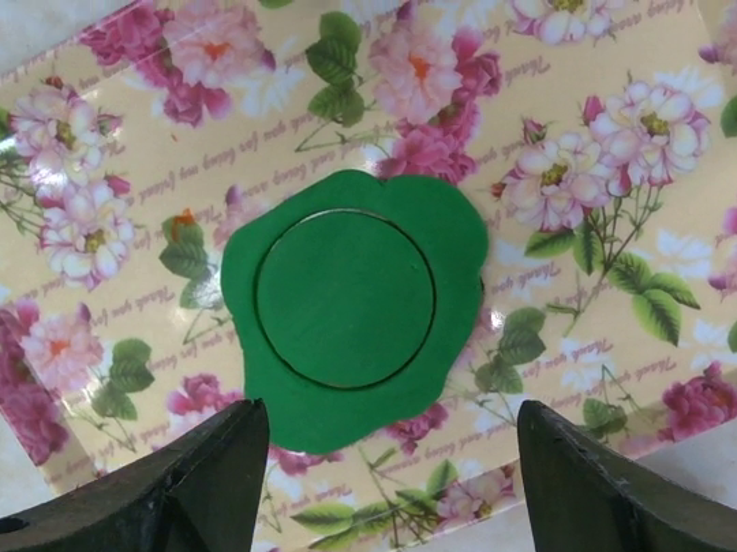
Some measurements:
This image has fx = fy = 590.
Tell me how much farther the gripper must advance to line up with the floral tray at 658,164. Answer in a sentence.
The approach-axis offset between the TCP and the floral tray at 658,164 is 9.8 centimetres.

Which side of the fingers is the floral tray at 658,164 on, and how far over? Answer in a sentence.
The lateral shift required before the jaws line up with the floral tray at 658,164 is 9.4 centimetres right.

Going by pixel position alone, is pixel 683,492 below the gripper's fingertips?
Yes.

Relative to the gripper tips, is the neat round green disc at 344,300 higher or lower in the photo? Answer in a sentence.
In the photo, the neat round green disc at 344,300 appears higher than the gripper tips.

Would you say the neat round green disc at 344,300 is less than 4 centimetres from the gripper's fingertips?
No.

